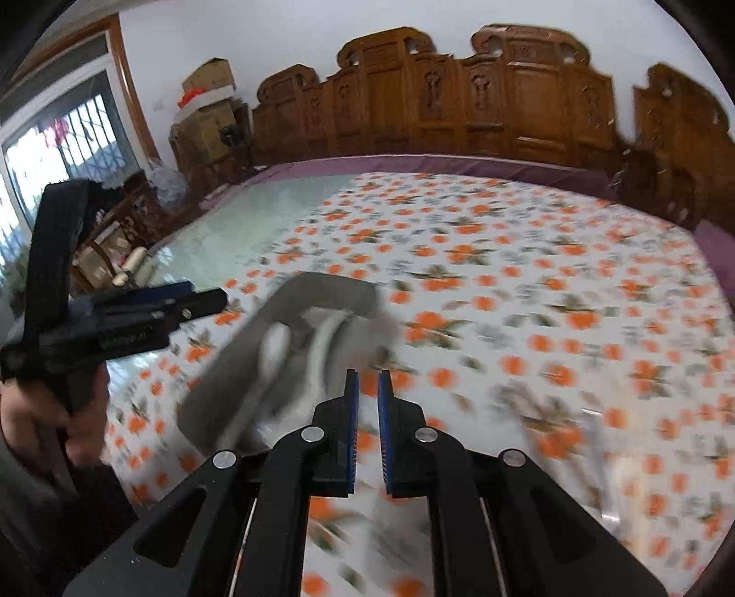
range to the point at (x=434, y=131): 106cm
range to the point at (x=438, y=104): 99cm
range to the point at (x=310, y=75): 119cm
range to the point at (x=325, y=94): 123cm
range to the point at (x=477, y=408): 21cm
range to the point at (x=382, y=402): 10cm
